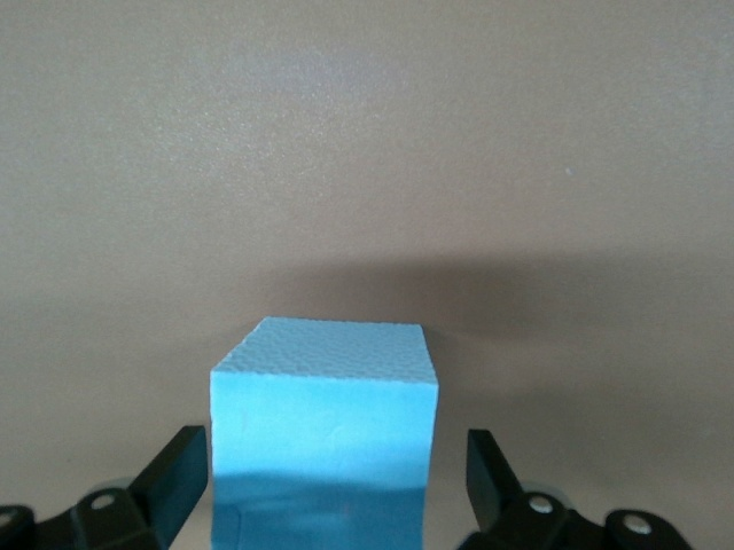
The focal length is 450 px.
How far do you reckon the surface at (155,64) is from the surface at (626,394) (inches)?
I'd say 8.4 in.
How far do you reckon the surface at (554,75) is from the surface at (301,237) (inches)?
I'd say 4.2 in.
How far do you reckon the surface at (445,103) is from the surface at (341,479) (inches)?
I'd say 4.9 in.
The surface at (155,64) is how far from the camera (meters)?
Roughly 0.156 m from the viewpoint.
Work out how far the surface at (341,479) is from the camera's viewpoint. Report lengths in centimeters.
The depth is 11.1 cm.
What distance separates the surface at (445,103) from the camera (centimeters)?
It's roughly 15.5 cm from the lens.
